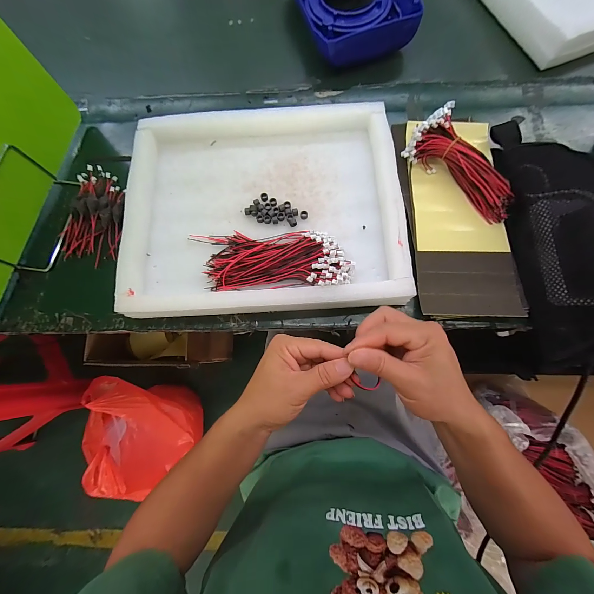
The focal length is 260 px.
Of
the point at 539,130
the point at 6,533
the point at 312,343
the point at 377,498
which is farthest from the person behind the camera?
the point at 6,533

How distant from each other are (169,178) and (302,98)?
25.2 centimetres

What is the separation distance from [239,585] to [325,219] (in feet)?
1.246

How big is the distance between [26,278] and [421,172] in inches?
22.79

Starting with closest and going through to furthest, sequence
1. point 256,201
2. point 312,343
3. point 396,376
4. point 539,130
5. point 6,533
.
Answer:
point 396,376, point 312,343, point 256,201, point 539,130, point 6,533

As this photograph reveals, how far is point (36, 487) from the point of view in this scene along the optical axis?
0.976 metres

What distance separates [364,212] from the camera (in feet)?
1.179

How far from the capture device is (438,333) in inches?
8.89

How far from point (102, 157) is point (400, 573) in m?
0.692

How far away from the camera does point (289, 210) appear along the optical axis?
0.359m

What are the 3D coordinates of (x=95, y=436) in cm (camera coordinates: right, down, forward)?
(-62.6, 43.3, 82.3)

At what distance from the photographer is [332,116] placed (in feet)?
1.279

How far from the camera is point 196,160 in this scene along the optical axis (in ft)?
1.271

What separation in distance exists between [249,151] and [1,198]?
32.4 centimetres

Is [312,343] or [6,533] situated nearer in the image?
[312,343]

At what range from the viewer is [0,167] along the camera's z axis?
1.092 feet

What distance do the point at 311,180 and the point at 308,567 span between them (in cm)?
42.2

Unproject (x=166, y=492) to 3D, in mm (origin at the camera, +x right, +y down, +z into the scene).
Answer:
(-129, 192, 260)

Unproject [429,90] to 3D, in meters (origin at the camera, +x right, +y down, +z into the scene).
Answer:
(0.213, -0.332, 0.427)

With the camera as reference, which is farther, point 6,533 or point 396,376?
point 6,533

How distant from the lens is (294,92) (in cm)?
43.7

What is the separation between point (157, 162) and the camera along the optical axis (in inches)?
15.01

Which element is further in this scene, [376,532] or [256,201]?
[256,201]
